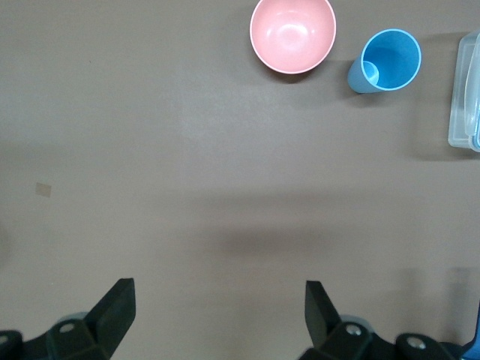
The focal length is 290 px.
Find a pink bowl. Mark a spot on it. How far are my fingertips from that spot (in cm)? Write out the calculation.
Where the fingertips would meet: pixel (222, 286), depth: about 16.4 cm
Pink bowl: pixel (292, 34), depth: about 49.6 cm
Forward = object depth - fingertip depth = 49.6 - 16.4 = 33.2 cm
Right of the fingertips: about 9.8 cm
Down from the fingertips: about -31.3 cm
Straight-line distance = sqrt(forward^2 + right^2 + down^2) = sqrt(33.2^2 + 9.8^2 + (-31.3)^2) = 46.7 cm
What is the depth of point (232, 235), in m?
0.558
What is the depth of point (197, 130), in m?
0.534
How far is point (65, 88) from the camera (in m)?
0.534
